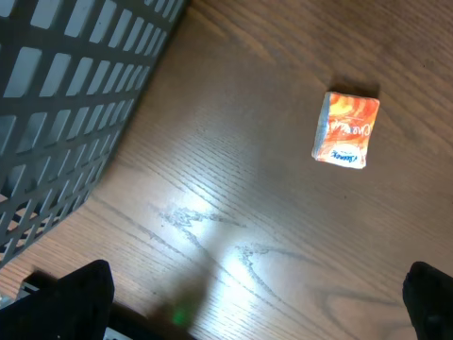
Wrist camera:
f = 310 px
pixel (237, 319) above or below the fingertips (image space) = below
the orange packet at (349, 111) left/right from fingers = right 9.6 cm
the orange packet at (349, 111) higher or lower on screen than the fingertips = higher
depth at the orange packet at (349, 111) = 31.4 cm
